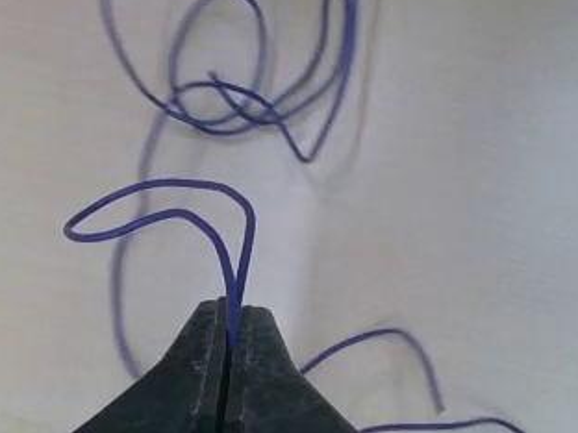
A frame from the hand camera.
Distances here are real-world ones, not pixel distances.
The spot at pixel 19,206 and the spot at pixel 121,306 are 0.052 m apart.
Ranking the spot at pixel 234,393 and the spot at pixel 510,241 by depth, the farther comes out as the spot at pixel 510,241.
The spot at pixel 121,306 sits 0.250 m from the camera.
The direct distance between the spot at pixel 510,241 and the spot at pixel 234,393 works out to 0.167 m.
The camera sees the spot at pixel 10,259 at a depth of 0.254 m.
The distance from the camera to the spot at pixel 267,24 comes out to 0.253 m.
